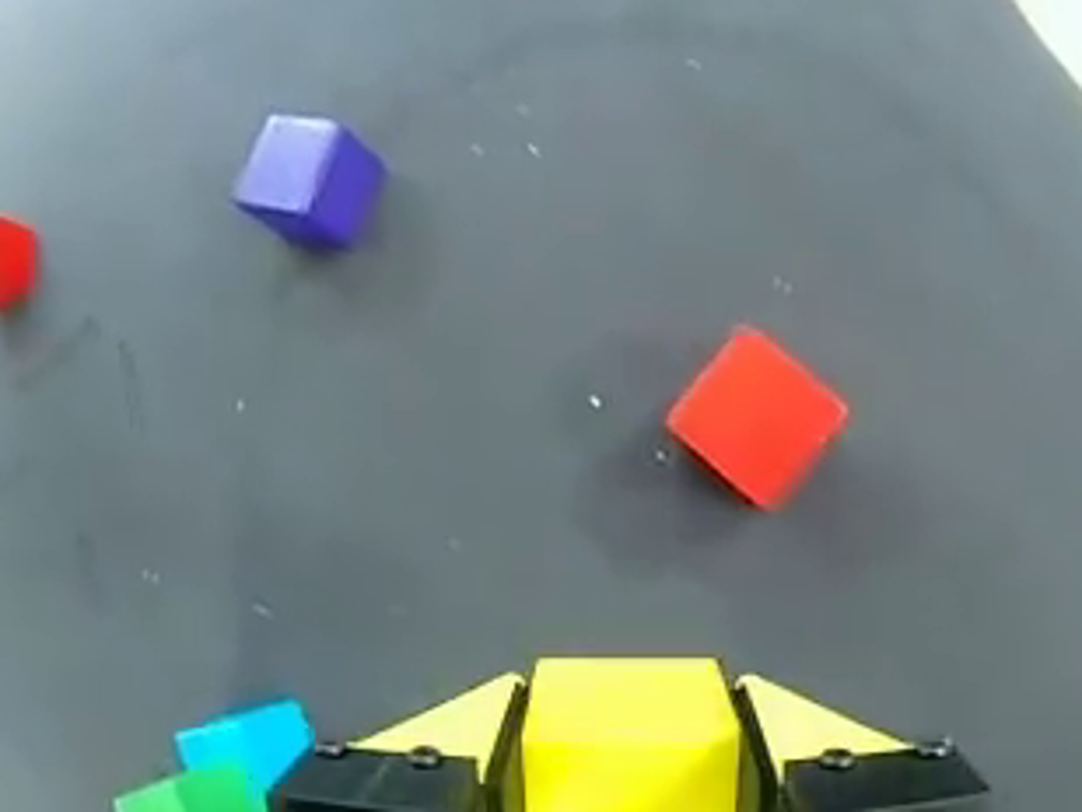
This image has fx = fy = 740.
Q1. To get the purple cube at [309, 180] over to the yellow cube at [632, 740], would it have to go right or left in the image?
A1. Right

Q2. Look at the red cube at [761, 418]: is the purple cube at [309, 180] to its left or its right in the photo?
A2. Left

Q3. Okay, so there's the yellow cube at [632, 740]. Is the red cube at [761, 418] farther from the camera than that, or closer?
A3. Farther

Q4. Which vertical direction in the frame gets the red cube at [761, 418] over to the purple cube at [309, 180]?
A4. Up

Q5. Would getting the yellow cube at [632, 740] to the purple cube at [309, 180] involve moving it closer to the camera or farther from the camera?
A5. Farther

Q6. Check this for me: is the red cube at [761, 418] narrower than 0.5 inches?
A6. No

